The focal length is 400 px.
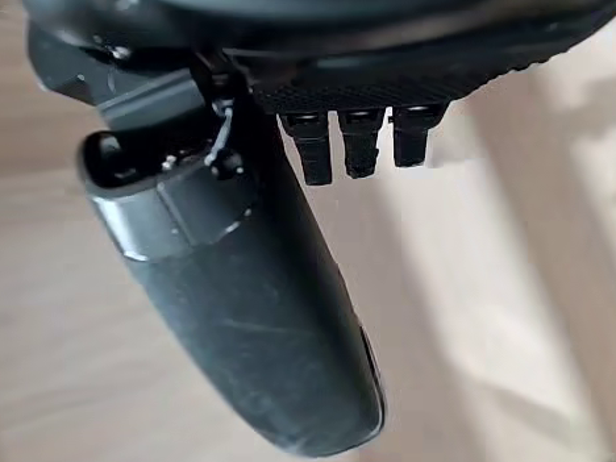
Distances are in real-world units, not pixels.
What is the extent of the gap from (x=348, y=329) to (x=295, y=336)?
17mm

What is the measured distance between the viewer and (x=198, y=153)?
0.064m

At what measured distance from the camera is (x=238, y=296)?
0.249 ft

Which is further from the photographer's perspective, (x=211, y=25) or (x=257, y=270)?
(x=257, y=270)

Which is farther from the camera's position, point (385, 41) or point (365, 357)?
point (365, 357)

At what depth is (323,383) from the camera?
0.305 ft

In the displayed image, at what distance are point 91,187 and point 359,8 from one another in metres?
0.049

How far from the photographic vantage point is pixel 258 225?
0.239ft

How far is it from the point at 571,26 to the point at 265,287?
2.54 inches

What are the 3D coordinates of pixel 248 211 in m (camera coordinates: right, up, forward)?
(-0.011, 0.004, 0.071)

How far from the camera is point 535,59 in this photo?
0.061 m

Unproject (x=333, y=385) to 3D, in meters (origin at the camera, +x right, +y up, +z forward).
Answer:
(0.006, -0.036, 0.095)

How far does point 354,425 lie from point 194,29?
0.325 feet

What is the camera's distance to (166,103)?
0.063 m

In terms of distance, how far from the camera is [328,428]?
0.336ft

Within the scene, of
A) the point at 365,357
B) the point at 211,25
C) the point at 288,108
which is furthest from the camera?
the point at 365,357

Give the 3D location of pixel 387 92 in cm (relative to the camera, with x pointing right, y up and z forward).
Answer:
(1.4, 2.4, 6.8)

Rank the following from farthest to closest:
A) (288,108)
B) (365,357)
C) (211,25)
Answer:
(365,357) > (288,108) > (211,25)

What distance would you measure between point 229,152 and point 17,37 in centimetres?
19.9

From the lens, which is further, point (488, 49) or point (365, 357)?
point (365, 357)

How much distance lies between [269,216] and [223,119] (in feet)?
0.064

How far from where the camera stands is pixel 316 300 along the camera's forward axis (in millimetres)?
86

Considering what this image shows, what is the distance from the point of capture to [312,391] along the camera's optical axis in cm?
9.3
